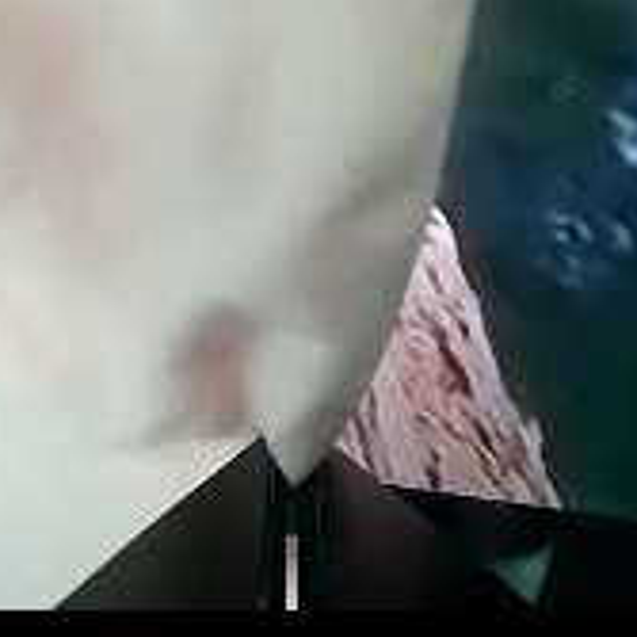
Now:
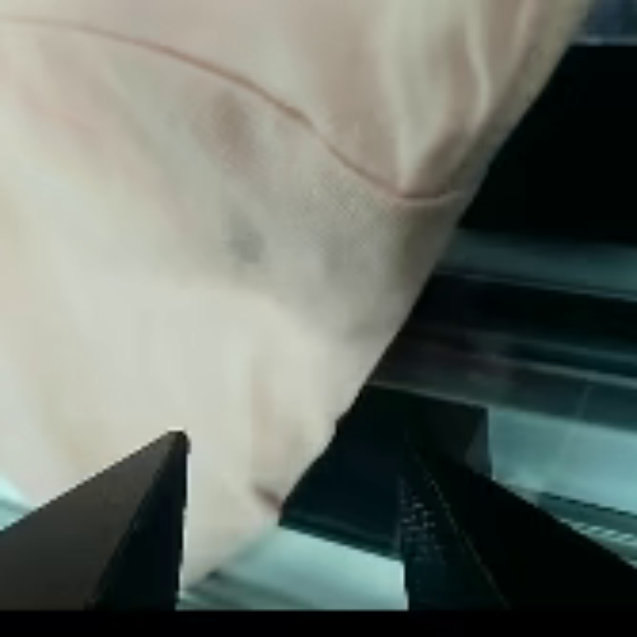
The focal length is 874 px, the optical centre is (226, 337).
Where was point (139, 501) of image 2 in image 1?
on the gripper
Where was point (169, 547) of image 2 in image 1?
on the gripper
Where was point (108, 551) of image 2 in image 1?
on the gripper
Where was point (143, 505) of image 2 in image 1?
on the gripper
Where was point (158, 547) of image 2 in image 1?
on the gripper
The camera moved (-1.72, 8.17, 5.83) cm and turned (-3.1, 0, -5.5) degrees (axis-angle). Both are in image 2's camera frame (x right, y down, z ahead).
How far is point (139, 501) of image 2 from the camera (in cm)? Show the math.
Same point in image 1: it moves with the camera, so can't triangulate
Estimated depth ≈ 13.6 cm
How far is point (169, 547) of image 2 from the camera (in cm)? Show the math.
Same point in image 1: it moves with the camera, so can't triangulate
Estimated depth ≈ 16.1 cm
